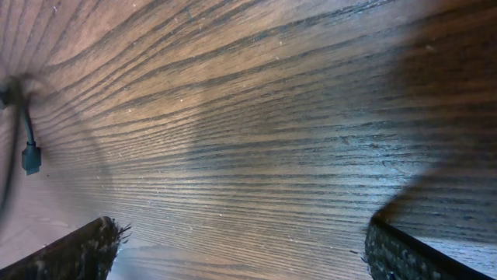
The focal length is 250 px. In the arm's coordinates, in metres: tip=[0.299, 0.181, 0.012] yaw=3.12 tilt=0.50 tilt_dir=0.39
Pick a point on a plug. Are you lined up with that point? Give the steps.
Plug: pixel (32, 152)
Going straight down, the gripper lands at: (271, 188)
Gap right in the picture ~ -0.253 m
Gap up in the picture ~ -0.074 m (as if seen from straight overhead; perspective puts the point's pixel above the landing spot)
Picture right, in the arm's axes = (cos(yaw), sin(yaw)) = (cos(3.12), sin(3.12)) = (-1.000, 0.022)
Picture up, in the arm's axes = (-sin(yaw), cos(yaw)) = (-0.022, -1.000)
Move = gap right * picture right + gap up * picture up = -0.253 * (-1.000, 0.022) + (-0.074) * (-0.022, -1.000) = (0.255, 0.068) m
Target = tip + move = (0.299, 0.181) + (0.255, 0.068) = (0.554, 0.249) m
Distance to move = sqrt(0.255**2 + 0.068**2) = 0.264 m
Lined up (within 0.02 m)? 0.264 >= 0.02, so no
